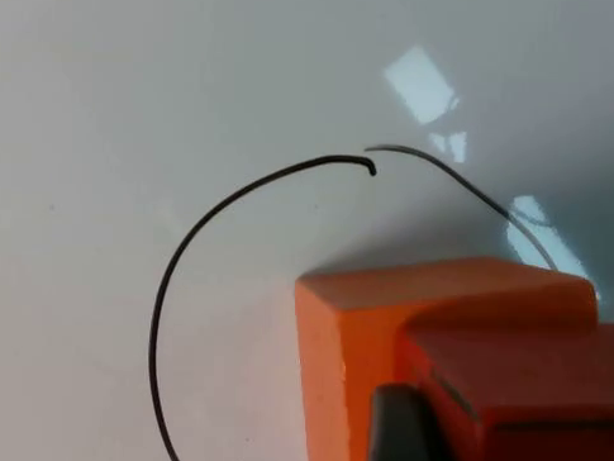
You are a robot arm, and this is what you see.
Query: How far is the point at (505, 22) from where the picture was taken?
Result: That's 20.1 centimeters.
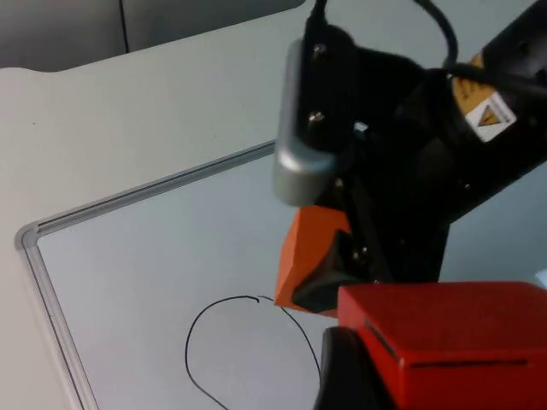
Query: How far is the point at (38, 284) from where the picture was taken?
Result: That's 45.7 centimeters.
